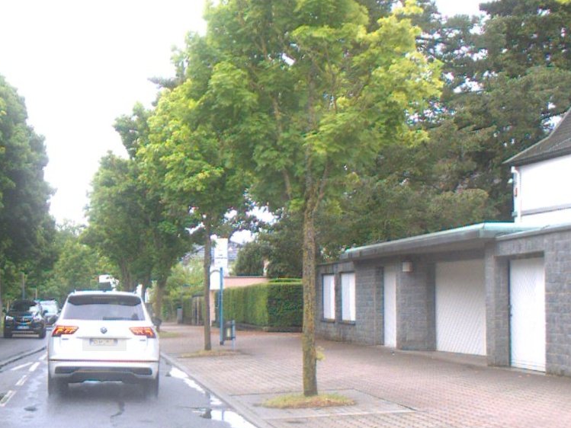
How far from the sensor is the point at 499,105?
137 ft

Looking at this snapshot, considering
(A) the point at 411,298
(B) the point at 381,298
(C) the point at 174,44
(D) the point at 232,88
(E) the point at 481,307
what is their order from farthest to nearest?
(B) the point at 381,298
(A) the point at 411,298
(E) the point at 481,307
(C) the point at 174,44
(D) the point at 232,88

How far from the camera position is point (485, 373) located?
2180cm

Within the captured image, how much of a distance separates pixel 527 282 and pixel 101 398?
8.76 meters

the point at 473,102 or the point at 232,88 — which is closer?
the point at 232,88

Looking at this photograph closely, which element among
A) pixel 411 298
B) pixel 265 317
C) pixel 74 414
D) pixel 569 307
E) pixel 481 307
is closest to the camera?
pixel 74 414

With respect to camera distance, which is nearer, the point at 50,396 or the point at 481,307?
the point at 50,396

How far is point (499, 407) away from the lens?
1591 centimetres

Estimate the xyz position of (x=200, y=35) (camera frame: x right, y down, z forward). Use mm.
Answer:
(-1318, -2605, 19024)

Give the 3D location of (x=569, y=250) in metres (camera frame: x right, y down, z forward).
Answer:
(4.51, 0.57, 20.60)

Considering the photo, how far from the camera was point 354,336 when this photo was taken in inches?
1444

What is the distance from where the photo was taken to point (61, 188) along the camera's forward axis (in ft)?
198

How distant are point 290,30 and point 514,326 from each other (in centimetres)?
801

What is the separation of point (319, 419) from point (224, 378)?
8144mm

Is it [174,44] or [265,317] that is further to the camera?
[265,317]

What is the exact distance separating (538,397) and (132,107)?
41.3m

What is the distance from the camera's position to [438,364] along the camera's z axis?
24.3 m

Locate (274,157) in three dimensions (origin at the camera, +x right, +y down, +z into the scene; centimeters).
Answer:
(-18, -79, 1833)

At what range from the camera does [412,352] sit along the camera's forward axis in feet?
95.2

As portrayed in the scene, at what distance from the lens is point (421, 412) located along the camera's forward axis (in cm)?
1568

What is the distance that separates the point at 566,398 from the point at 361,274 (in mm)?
18910

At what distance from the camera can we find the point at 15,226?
57.4 m

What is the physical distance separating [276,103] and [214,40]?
1.75m
